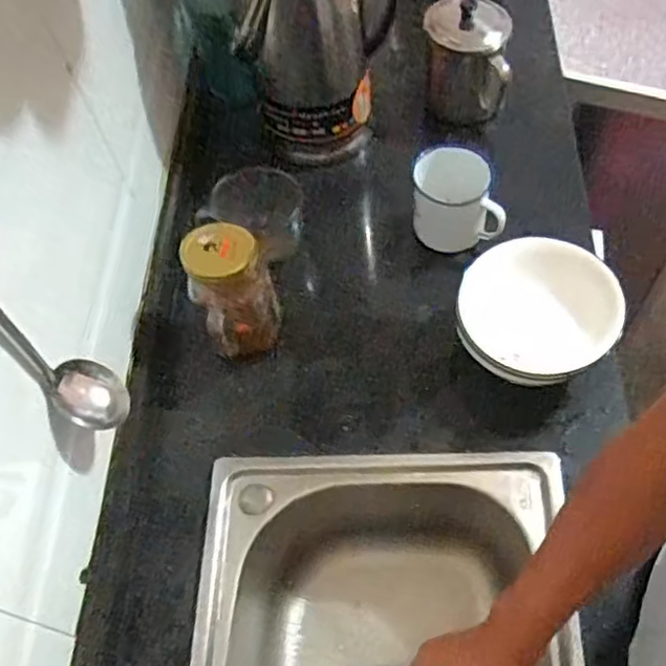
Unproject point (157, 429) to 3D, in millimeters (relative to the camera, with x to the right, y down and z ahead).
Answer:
(-173, 104, 695)

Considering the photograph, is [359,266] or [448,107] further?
[448,107]

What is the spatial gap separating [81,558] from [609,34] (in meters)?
2.214

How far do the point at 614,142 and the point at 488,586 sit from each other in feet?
2.330

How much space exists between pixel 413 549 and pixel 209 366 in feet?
1.035

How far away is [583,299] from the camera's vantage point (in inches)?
27.09

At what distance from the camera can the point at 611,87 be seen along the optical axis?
101.7 centimetres

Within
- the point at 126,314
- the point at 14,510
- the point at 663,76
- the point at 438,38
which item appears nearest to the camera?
the point at 14,510

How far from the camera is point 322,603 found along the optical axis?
2.434ft

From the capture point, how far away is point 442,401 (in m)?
0.714

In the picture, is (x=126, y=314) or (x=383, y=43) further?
(x=383, y=43)

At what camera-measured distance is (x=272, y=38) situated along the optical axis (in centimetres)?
83.1

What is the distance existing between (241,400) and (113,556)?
0.649ft

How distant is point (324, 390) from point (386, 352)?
85 millimetres

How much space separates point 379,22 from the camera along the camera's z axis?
84.2 centimetres

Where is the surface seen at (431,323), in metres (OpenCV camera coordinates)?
(0.120, -0.007, 0.772)

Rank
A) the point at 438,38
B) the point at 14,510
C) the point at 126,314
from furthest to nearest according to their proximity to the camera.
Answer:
the point at 438,38 → the point at 126,314 → the point at 14,510

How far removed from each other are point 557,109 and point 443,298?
1.450ft

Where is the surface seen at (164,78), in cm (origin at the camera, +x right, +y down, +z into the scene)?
(-18.5, -28.5, 86.1)

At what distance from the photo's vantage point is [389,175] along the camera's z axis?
930 millimetres

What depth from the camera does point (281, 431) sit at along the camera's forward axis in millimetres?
703

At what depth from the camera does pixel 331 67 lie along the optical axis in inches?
34.45
